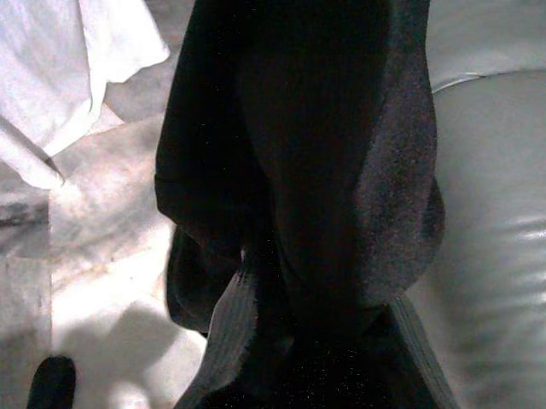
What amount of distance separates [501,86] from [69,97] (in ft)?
2.521

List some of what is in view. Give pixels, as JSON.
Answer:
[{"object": "dark fabric", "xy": [299, 170]}]

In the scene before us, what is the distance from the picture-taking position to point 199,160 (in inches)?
3.29

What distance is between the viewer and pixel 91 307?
66.1 cm

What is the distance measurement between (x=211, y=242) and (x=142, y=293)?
0.648 m

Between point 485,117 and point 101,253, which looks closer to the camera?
point 485,117

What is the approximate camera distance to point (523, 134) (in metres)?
0.342

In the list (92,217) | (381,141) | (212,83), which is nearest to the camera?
(381,141)

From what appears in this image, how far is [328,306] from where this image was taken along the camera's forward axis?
2.27 inches

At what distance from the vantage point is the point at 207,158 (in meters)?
0.083

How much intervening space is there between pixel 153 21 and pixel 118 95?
0.634ft

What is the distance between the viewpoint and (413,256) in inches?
2.38

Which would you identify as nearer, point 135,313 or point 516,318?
point 516,318

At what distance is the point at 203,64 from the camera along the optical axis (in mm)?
73

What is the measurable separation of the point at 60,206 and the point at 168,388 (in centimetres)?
43.3

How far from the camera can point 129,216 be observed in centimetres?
72.6

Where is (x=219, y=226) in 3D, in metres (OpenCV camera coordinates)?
(-0.014, 0.006, 0.089)

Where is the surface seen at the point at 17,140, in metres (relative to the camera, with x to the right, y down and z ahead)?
(-0.465, -0.111, 0.628)
